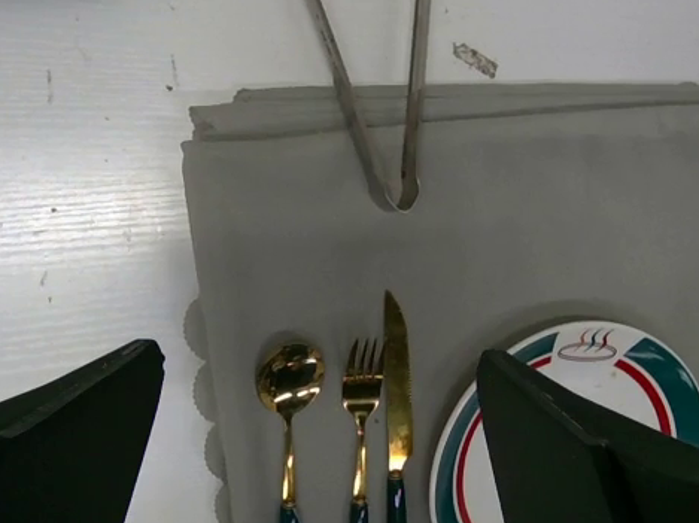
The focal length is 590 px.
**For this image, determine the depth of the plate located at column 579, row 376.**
37.6 cm

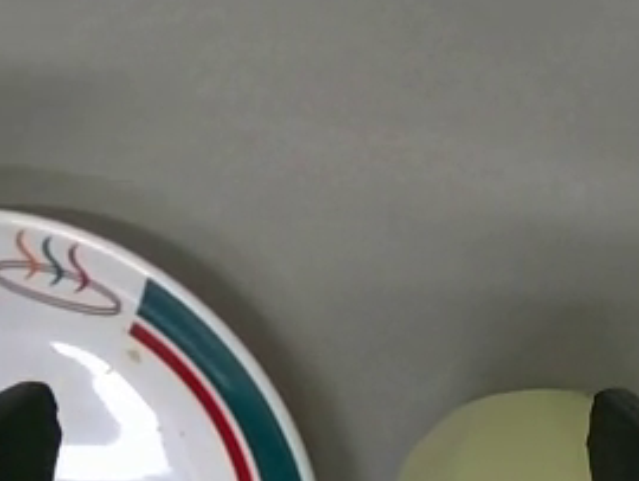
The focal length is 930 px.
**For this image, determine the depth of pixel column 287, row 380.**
27.6 cm

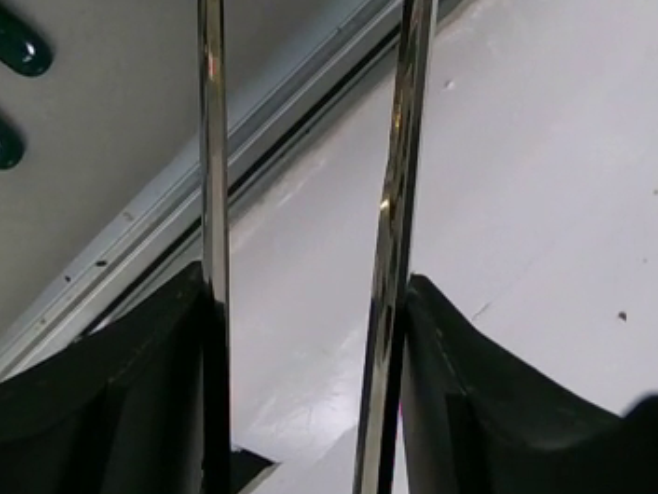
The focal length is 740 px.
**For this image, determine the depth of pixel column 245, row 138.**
28.7 cm

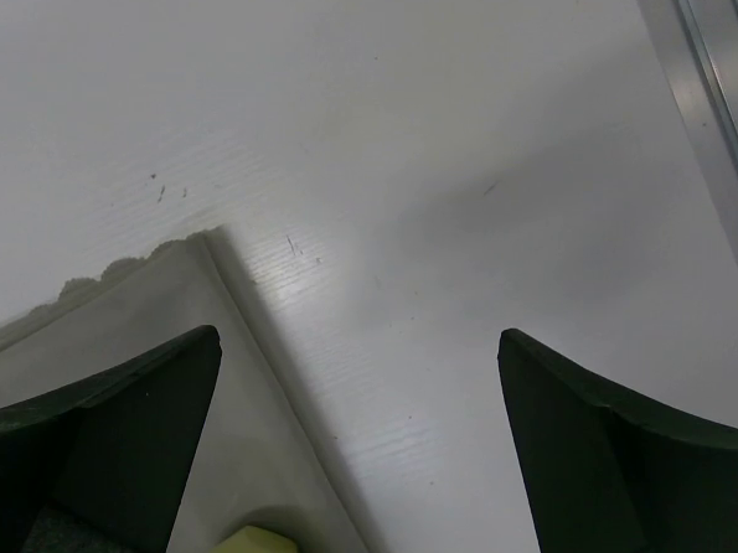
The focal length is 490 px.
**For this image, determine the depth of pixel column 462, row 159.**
28.0 cm

